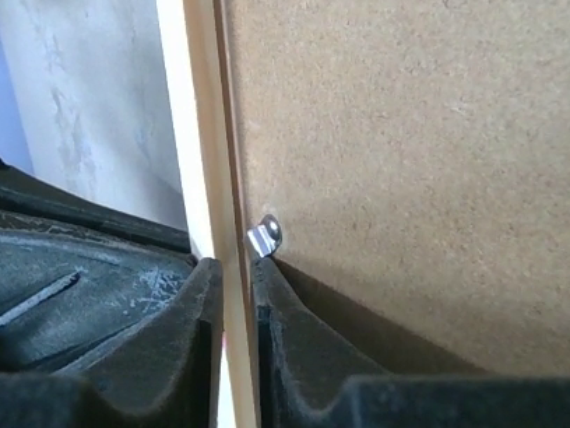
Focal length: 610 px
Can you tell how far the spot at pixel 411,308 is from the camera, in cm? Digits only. 10.7
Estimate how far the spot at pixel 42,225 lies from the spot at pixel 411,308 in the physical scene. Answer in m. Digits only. 0.103
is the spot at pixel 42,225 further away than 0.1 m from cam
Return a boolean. True
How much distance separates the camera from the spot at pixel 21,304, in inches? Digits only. 6.4
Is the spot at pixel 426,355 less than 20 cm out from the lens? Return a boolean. True
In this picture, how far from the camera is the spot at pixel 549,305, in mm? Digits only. 82
